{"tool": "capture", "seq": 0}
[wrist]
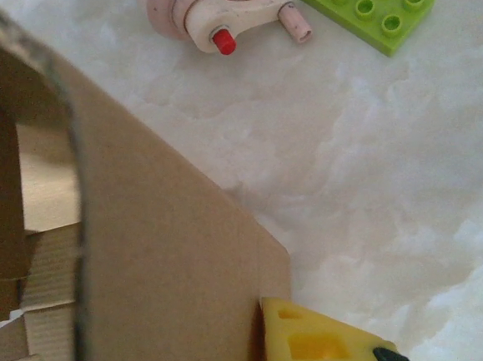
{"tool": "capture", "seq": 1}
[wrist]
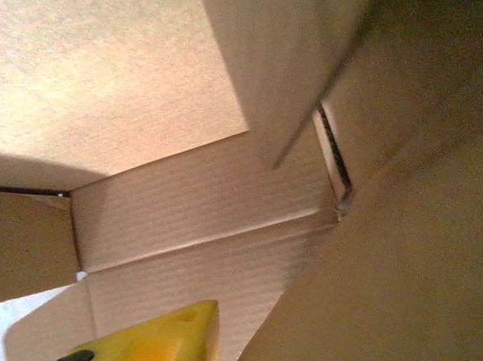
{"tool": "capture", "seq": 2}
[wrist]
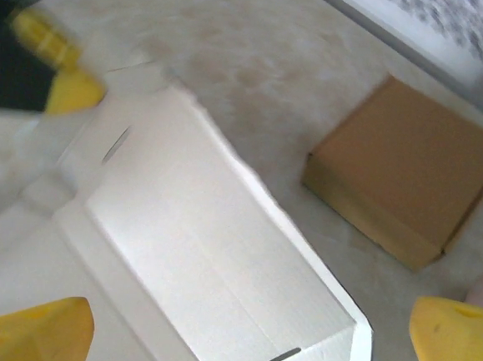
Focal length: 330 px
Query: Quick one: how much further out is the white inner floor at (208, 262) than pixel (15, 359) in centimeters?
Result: The white inner floor at (208, 262) sits 17.0 centimeters further back.
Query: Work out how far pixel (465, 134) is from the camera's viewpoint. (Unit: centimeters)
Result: Depth: 33.0 centimeters.
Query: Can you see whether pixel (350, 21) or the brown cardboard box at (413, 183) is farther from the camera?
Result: Pixel (350, 21) is further away.
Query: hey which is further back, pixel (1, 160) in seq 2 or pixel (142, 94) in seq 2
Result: pixel (1, 160) in seq 2
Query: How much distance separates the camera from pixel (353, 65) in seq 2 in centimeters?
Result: Its depth is about 45.7 centimeters.
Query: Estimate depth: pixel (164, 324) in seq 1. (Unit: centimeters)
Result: Approximately 7.3 centimeters.
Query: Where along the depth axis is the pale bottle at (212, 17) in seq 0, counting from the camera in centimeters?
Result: 15.9 centimeters or so.
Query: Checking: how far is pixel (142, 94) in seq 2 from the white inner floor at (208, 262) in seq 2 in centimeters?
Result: Looks like 12.8 centimeters.
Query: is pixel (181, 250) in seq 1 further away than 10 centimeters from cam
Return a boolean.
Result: True
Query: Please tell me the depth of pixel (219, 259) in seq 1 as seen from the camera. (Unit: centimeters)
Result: Around 16.8 centimeters.
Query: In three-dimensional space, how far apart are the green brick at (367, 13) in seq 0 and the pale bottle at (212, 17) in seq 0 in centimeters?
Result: ~7.6 centimeters
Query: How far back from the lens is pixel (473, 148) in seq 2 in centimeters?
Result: That's 32.2 centimeters.
